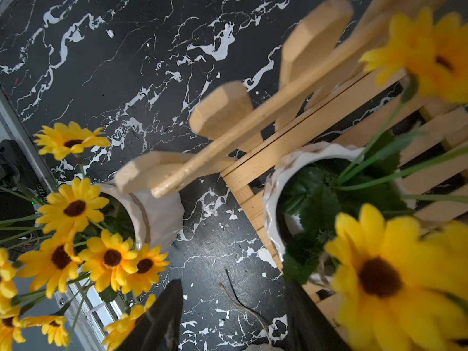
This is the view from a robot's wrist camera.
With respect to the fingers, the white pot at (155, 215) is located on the left.
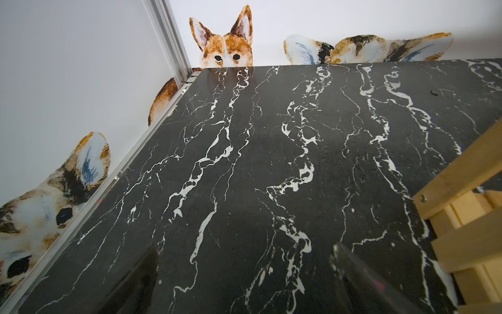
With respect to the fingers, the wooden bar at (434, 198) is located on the right.
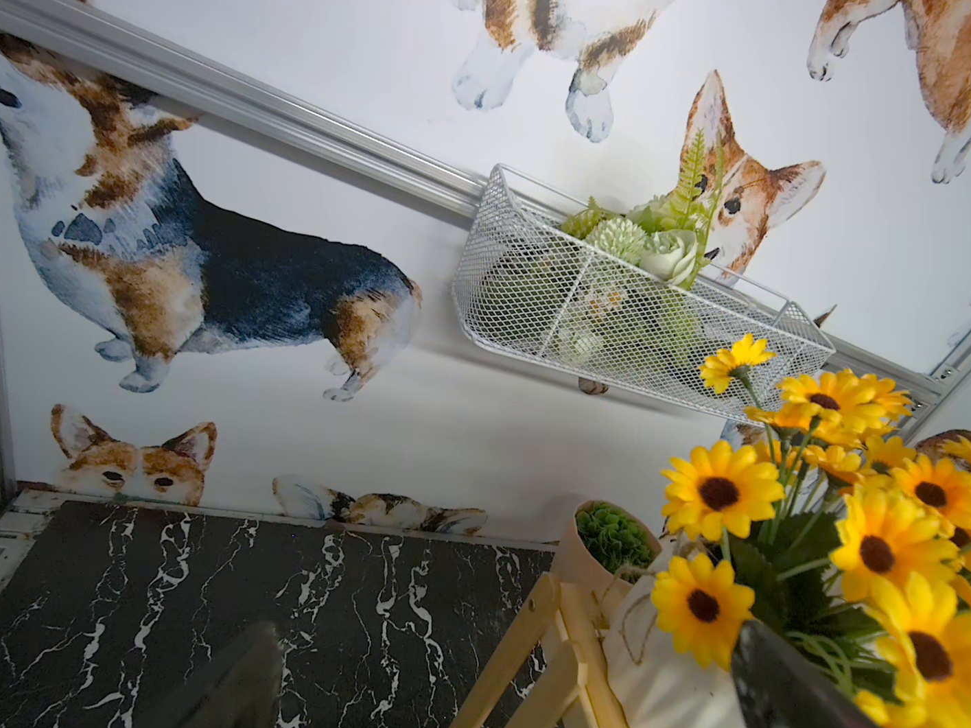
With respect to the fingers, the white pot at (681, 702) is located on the right.
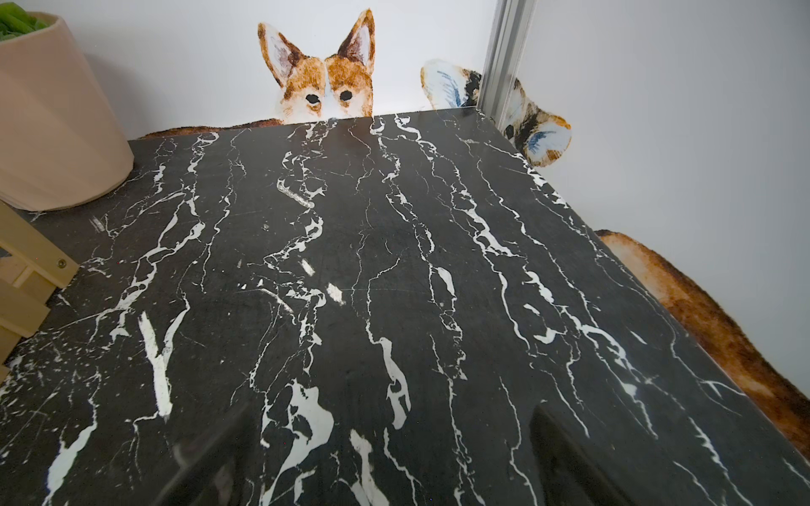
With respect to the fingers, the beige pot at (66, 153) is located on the left.
